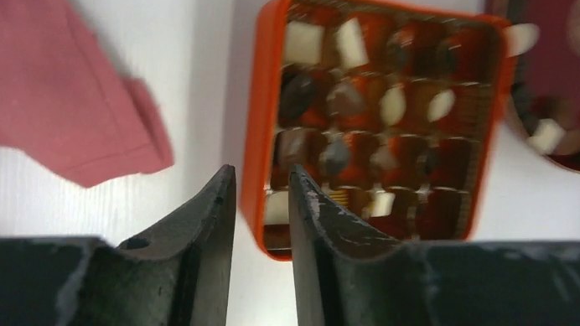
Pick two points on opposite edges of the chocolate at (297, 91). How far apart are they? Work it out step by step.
Real size ≈ 3.5 cm
Opposite edges: (287, 118), (305, 73)
Apparent size = √((305 − 287)² + (118 − 73)²) = 48 px
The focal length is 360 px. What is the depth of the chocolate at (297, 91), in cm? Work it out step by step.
Depth = focal length × real size ÷ apparent size = 360 × 3.5 ÷ 48 = 26.2 cm
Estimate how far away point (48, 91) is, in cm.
20.7
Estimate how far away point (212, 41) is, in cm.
26.6
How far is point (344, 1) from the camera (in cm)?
23.7
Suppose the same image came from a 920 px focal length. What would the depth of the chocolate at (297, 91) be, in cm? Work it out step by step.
Depth = focal length × real size ÷ apparent size = 920 × 3.5 ÷ 48 = 67.1 cm
